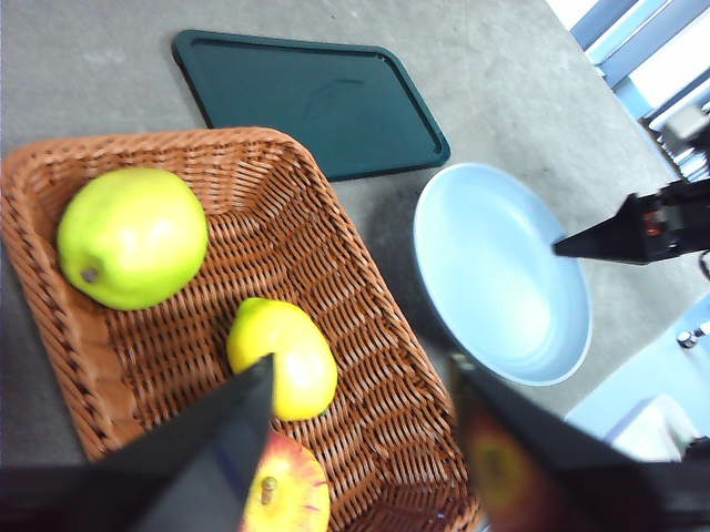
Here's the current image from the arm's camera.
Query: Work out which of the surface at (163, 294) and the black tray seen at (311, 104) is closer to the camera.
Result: the surface at (163, 294)
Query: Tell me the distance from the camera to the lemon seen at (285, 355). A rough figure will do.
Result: 28 cm
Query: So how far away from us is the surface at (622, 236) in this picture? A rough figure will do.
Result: 42 cm
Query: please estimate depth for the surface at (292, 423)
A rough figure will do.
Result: 32 cm
